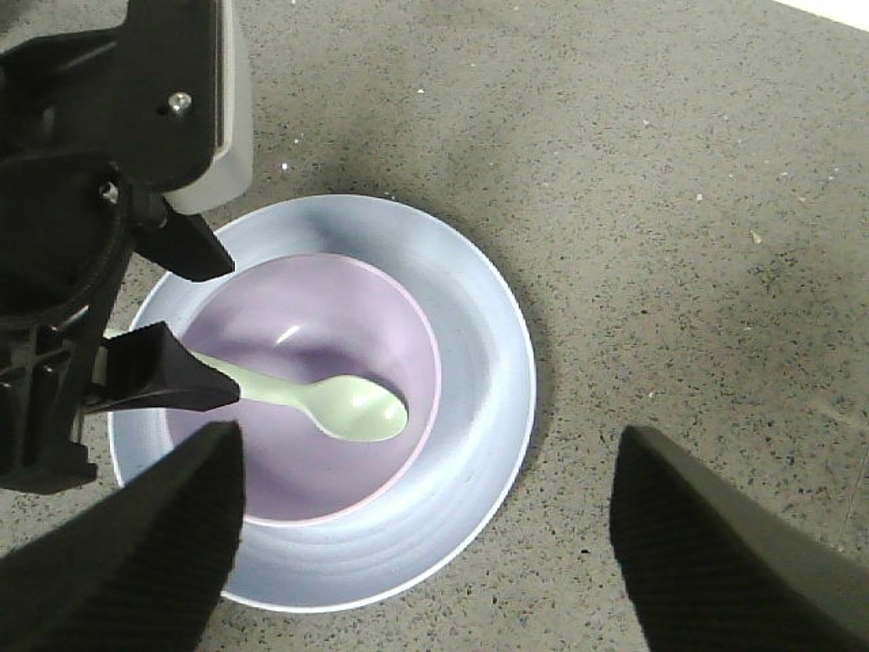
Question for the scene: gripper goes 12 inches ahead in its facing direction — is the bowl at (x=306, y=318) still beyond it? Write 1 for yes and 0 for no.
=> 0
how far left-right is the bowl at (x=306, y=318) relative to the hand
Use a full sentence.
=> The arm's lateral step to align the jaws with the bowl at (x=306, y=318) is 2.7 inches to the left.
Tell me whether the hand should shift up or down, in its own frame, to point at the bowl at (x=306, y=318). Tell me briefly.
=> You'd move down.
